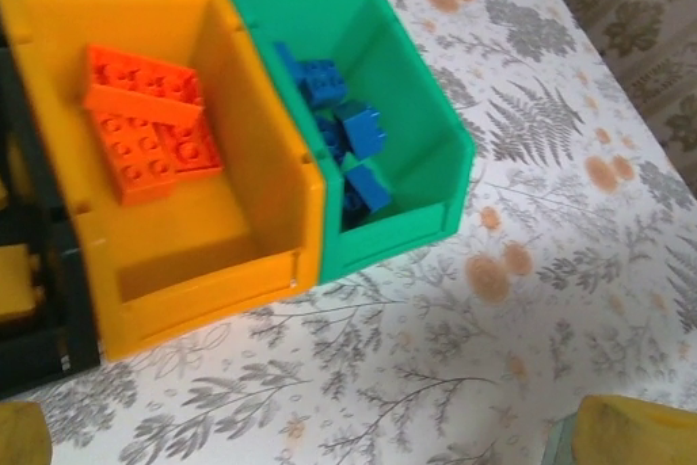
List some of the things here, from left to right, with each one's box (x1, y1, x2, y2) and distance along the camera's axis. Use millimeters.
- orange toy brick: [84, 46, 203, 127], 293 mm
- orange toy brick: [91, 113, 176, 206], 293 mm
- orange toy brick: [157, 115, 222, 180], 325 mm
- blue toy brick: [274, 42, 305, 87], 361 mm
- blue toy brick: [300, 60, 347, 110], 380 mm
- blue toy brick: [315, 114, 350, 164], 361 mm
- blue toy brick: [334, 100, 386, 160], 344 mm
- blue toy brick: [344, 164, 392, 213], 342 mm

